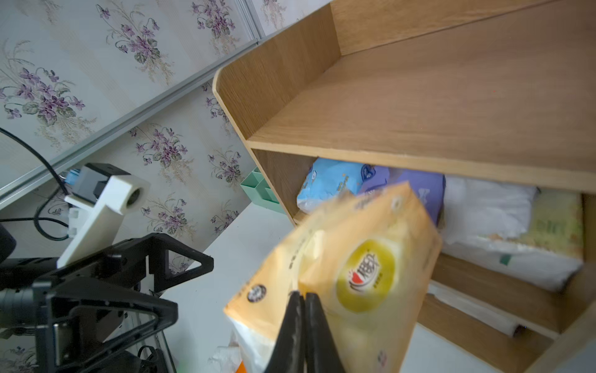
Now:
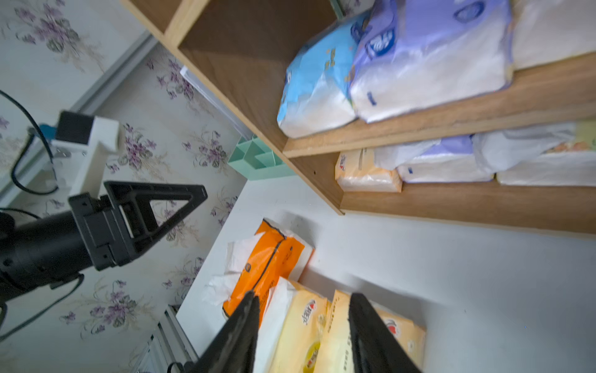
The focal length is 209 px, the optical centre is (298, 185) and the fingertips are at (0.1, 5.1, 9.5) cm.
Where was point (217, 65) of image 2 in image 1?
[269, 157]
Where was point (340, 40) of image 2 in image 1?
[353, 172]
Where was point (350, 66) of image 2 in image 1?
[353, 194]
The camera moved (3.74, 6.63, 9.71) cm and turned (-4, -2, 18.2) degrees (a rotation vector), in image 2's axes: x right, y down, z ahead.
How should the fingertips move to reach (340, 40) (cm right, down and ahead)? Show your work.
Same point in image 1: (353, 172)
Lens distortion: small, but non-square pixels can throw off triangulation
Depth by eye ~ 19.9 cm
Right of the camera ~ 4.0 cm
Down from the camera ~ -12.9 cm
From the fingertips = (right, down, depth) - fingertips = (4.0, -12.9, 19.9) - (0.1, 5.1, 9.5) = (3.9, -18.0, 10.4) cm
Between the fingers? no
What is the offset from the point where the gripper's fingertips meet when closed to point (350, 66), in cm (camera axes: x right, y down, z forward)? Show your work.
Same point in image 1: (353, 194)
Lens distortion: small, but non-square pixels can throw off triangulation
Depth by eye ~ 18.5 cm
Right of the camera ~ 4.6 cm
Down from the camera ~ -9.8 cm
From the fingertips = (right, down, depth) - fingertips = (4.6, -9.8, 18.5) - (0.1, 5.1, 9.5) = (4.5, -14.9, 9.0) cm
Between the fingers? no
